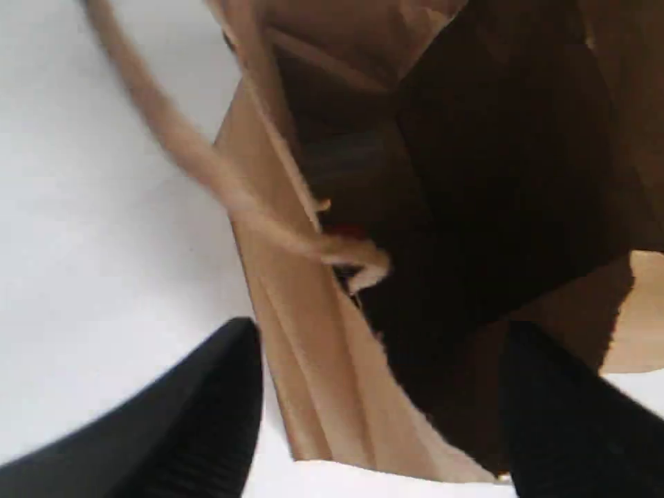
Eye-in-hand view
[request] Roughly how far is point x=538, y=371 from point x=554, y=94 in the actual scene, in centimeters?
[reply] Roughly 23.7 centimeters
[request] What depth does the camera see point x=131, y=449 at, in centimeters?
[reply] Roughly 7.4 centimeters
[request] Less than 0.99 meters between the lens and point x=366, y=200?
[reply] Yep
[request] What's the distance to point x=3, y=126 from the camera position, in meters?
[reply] Roughly 0.393 meters
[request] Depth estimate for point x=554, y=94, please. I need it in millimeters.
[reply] Roughly 299 millimeters
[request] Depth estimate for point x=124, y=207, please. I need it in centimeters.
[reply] Roughly 40.0 centimeters
